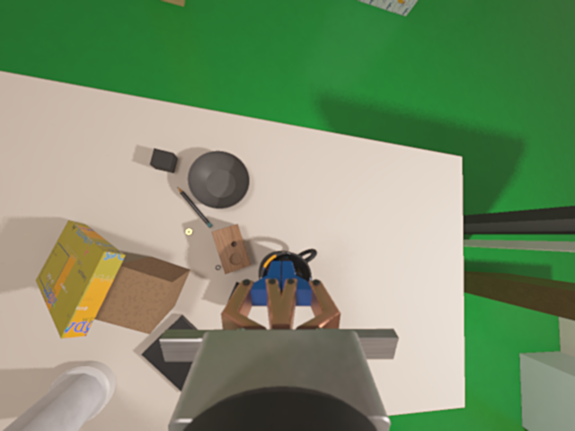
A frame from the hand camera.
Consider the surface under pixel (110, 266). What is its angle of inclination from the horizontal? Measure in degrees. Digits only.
46

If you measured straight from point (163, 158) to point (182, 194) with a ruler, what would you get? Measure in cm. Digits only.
7.4

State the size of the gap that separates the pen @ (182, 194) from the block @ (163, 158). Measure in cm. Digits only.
2.8

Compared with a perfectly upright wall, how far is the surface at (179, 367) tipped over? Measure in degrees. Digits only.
90

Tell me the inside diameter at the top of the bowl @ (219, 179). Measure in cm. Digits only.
11.3

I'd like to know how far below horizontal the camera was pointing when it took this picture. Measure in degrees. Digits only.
77

